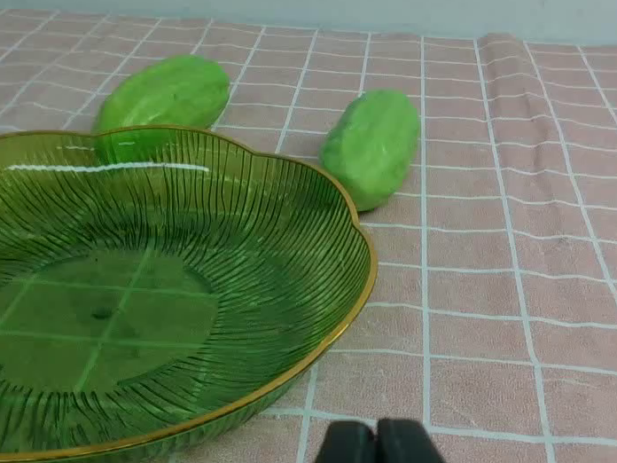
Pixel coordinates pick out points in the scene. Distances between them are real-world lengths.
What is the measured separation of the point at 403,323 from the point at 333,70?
333 mm

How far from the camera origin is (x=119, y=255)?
0.417m

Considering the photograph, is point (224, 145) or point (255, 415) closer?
point (255, 415)

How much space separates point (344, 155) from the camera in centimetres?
43.7

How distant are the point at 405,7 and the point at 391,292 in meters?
0.410

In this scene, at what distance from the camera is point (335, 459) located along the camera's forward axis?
0.100m

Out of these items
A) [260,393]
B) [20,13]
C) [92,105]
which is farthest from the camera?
[20,13]

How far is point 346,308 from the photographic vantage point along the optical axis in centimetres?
34.2

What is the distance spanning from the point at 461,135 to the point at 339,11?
0.782 feet

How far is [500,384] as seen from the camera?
1.109 feet

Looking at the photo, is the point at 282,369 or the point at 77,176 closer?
the point at 282,369

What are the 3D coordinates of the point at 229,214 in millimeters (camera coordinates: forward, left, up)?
(441, 43, 9)

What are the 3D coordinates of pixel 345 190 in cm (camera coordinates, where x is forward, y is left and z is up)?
(43.3, -2.0, 2.2)

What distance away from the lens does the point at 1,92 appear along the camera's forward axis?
1.955 ft

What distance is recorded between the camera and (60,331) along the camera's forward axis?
1.202 ft

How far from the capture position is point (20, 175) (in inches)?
17.11

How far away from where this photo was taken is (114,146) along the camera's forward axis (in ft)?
1.478

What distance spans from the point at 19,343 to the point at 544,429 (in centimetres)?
22.7

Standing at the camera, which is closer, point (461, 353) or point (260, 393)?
point (260, 393)

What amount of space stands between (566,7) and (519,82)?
0.392 ft

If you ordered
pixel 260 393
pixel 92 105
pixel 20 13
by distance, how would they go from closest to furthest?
pixel 260 393 → pixel 92 105 → pixel 20 13

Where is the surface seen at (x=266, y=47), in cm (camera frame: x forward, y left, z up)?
(69.8, 3.6, 15.7)

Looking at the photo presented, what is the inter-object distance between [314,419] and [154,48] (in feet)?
1.487
